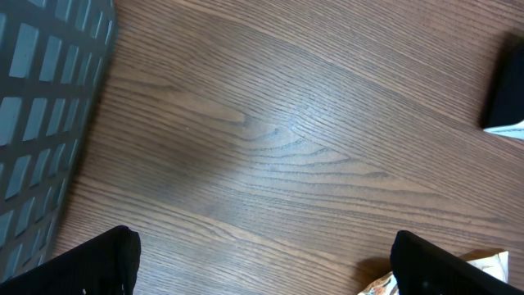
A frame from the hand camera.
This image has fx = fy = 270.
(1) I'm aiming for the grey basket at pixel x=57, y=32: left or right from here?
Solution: Left
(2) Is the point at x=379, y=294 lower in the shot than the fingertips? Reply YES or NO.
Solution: YES
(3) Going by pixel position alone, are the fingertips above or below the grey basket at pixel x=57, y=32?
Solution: Below
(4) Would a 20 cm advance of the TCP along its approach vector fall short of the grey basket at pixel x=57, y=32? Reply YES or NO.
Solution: NO
